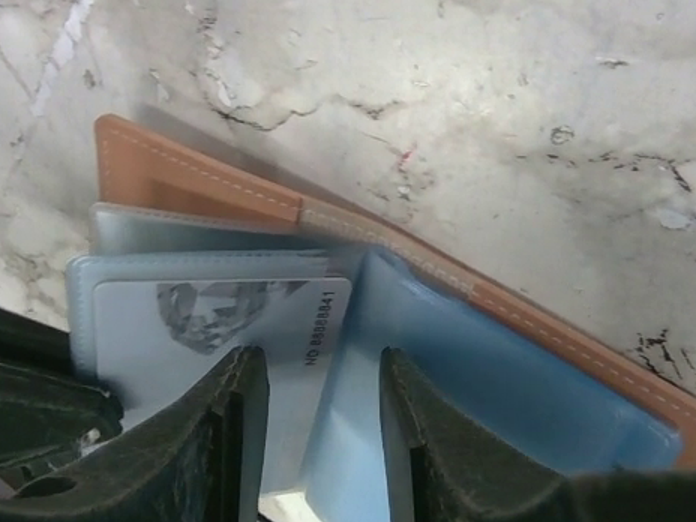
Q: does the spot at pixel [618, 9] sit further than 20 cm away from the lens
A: no
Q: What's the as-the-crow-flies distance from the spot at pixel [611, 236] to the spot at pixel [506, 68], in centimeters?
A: 3.6 cm
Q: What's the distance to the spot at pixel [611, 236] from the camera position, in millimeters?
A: 118 mm
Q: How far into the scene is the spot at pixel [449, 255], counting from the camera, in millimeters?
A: 140 mm
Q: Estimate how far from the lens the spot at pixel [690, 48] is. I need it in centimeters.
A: 9.9 cm
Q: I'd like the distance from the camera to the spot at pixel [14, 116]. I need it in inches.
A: 8.6 in
